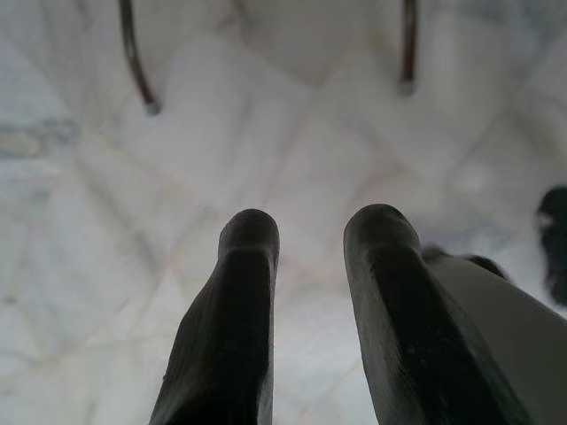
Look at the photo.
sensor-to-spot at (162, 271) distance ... 0.687 m
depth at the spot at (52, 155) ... 0.719 m
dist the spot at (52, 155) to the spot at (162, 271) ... 0.328 m
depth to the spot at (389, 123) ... 0.576 m
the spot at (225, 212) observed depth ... 0.648 m
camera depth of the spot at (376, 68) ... 0.568 m
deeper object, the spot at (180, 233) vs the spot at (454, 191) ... The spot at (180, 233)
